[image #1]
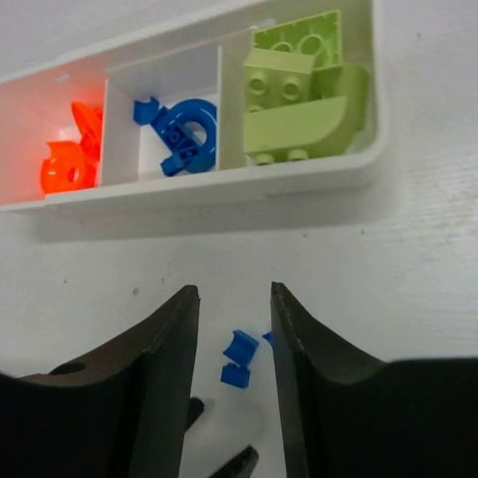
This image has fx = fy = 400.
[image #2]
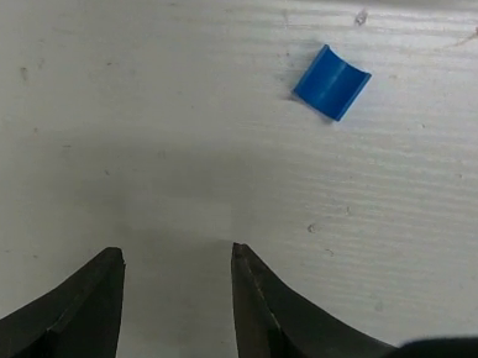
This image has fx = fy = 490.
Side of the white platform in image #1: right.
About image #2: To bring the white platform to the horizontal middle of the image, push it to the right.
